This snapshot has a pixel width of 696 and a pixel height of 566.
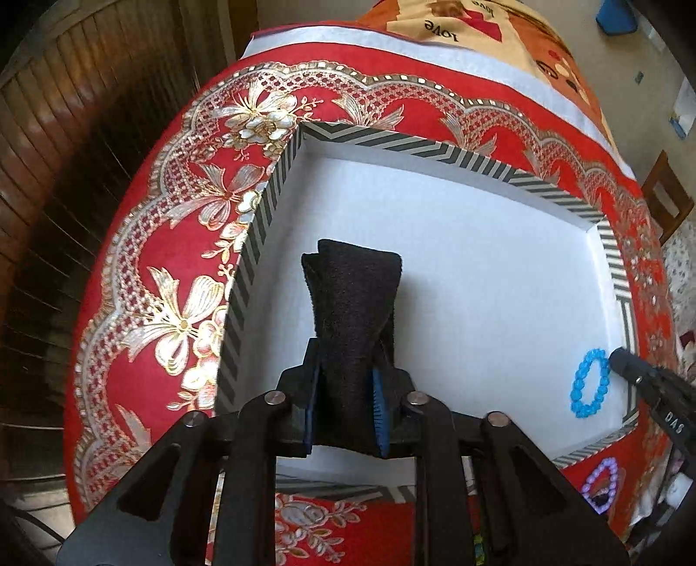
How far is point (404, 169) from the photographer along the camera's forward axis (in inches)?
7.93

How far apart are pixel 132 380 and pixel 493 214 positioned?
0.989ft

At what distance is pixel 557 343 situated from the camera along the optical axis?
0.159m

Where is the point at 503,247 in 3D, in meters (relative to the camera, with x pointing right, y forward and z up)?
(0.125, 0.185, 0.030)

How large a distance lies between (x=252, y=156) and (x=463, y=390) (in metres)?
0.239

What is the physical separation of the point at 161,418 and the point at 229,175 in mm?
187

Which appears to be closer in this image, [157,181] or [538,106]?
[157,181]

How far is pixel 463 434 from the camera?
62mm

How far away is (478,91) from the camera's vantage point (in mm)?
224

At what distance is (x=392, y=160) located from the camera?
0.196 m

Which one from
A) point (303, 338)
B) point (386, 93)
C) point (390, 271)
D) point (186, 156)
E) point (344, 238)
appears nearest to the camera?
point (390, 271)

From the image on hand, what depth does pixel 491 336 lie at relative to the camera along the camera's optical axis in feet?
0.518

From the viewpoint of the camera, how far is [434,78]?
0.734ft

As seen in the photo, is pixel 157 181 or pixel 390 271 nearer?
pixel 390 271

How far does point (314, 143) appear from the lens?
0.187 metres

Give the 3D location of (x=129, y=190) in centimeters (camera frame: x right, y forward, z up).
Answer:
(-20.5, 18.3, 9.0)

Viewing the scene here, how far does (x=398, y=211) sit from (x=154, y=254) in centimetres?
18.5

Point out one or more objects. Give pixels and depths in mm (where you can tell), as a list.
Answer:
- white tray [479, 270]: 175 mm
- folded black cloth [353, 279]: 116 mm
- purple bead bracelet [603, 483]
- blue bead bracelet [590, 383]
